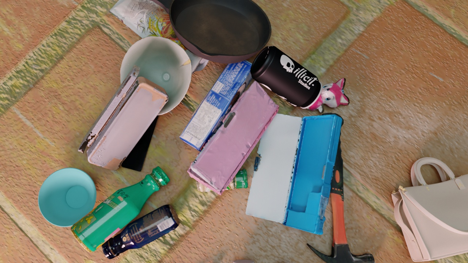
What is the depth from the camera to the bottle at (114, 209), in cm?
69.6
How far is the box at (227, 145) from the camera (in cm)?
69.1
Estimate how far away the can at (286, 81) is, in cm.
72.2
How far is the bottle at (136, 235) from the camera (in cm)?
70.0
